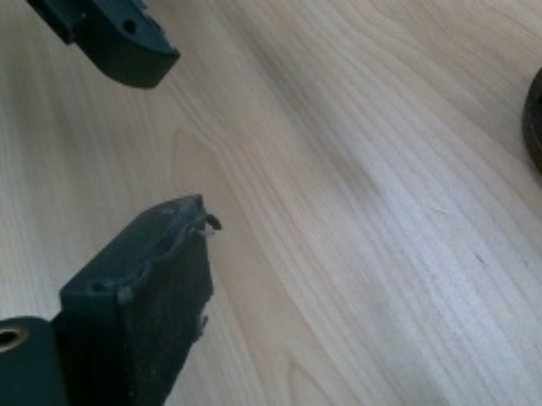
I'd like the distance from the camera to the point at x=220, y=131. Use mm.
240 mm
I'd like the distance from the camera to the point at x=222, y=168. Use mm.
228 mm
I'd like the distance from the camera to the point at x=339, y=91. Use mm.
239 mm
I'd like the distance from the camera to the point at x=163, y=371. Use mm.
83 mm
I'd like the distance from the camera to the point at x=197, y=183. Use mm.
226 mm
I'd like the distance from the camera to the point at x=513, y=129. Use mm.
206 mm
